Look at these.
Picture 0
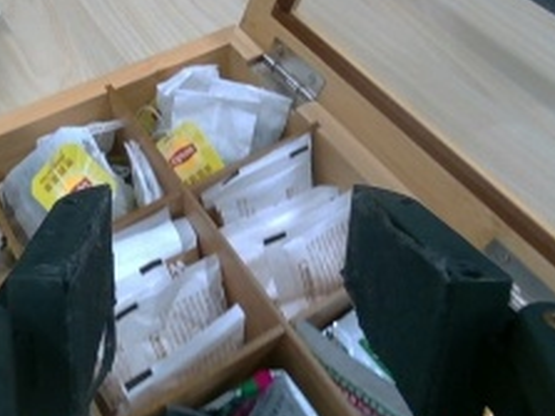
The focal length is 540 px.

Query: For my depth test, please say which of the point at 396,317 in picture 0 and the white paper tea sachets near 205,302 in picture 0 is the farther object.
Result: The white paper tea sachets near 205,302 in picture 0
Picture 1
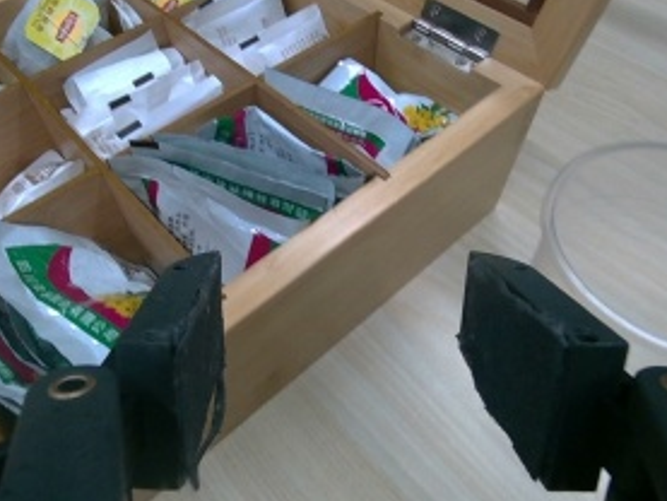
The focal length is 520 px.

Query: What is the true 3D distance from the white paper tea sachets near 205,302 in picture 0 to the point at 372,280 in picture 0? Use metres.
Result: Approx. 0.124 m
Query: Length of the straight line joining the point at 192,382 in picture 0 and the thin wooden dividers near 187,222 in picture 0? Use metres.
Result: Approx. 0.073 m
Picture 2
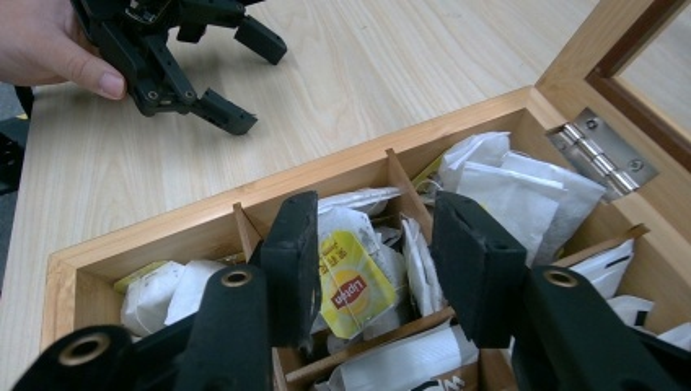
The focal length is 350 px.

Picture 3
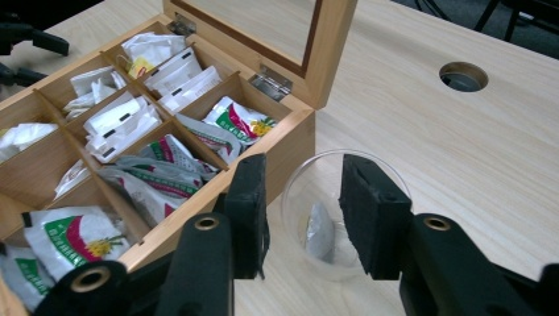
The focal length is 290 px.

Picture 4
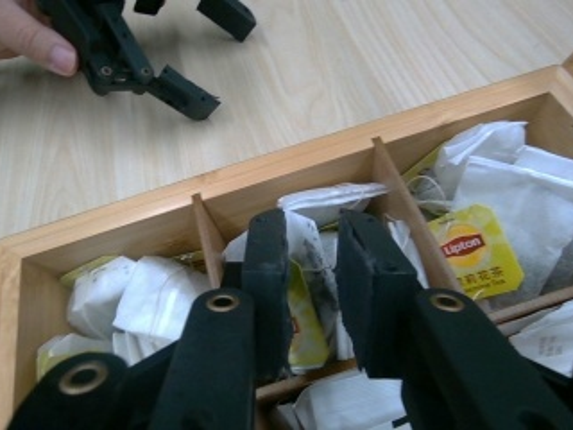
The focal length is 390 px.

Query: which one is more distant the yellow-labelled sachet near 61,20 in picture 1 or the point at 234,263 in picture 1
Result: The yellow-labelled sachet near 61,20 in picture 1
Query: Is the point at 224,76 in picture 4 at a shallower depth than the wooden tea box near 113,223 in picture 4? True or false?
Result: False
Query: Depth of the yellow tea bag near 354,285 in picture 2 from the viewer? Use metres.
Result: Approx. 0.123 m
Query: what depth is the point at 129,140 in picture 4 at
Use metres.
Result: Approx. 0.260 m
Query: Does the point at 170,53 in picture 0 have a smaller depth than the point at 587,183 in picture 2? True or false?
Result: False
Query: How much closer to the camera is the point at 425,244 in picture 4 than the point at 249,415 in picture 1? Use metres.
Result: 0.075 m
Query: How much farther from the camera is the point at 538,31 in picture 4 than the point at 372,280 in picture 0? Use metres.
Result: 0.170 m
